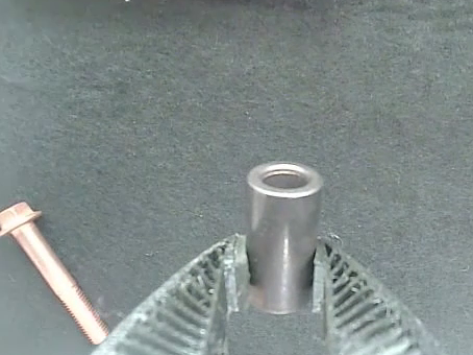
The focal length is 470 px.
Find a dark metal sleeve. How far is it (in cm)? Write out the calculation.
Pixel: (283, 232)
Endpoints: (246, 237), (316, 238)
Apparent size = sqrt((316 - 246)**2 + (238 - 237)**2) = 70 px
Physical size ~ 1.8 cm
Depth = focal length * physical size / apparent size = 470 * 1.8 / 70 = 12.1 cm
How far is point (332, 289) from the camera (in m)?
0.109
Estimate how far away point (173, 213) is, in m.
0.237
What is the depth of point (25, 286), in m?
0.241
